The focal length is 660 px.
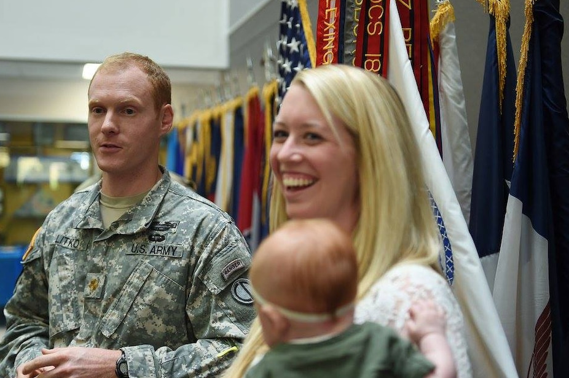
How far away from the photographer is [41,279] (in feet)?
6.28

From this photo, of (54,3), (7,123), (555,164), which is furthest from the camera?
(7,123)

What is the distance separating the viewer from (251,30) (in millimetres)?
5145

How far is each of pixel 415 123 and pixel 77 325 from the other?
105cm

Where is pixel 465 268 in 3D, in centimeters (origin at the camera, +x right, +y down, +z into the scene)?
(42, 18, 152)

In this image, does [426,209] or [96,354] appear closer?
[426,209]

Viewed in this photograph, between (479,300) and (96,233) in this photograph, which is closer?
(479,300)

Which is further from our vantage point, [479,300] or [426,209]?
[479,300]

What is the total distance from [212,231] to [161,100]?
44 cm

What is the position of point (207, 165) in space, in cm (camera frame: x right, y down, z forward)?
(-64, -20, 547)

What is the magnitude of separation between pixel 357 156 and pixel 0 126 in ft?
20.8

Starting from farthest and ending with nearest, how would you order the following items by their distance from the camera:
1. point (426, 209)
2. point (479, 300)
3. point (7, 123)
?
point (7, 123)
point (479, 300)
point (426, 209)

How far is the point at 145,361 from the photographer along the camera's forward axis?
1606mm

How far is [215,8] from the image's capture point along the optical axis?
584 centimetres

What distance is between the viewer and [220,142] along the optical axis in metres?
5.28

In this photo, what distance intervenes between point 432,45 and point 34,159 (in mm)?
5509

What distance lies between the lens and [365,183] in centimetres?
105

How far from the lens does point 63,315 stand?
178cm

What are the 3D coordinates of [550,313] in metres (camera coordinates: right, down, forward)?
(0.69, 0.32, 1.70)

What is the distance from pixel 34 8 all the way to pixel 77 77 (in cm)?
106

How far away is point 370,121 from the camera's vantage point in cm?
105

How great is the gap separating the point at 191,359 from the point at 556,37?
125 cm

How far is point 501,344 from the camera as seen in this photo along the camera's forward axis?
1430mm
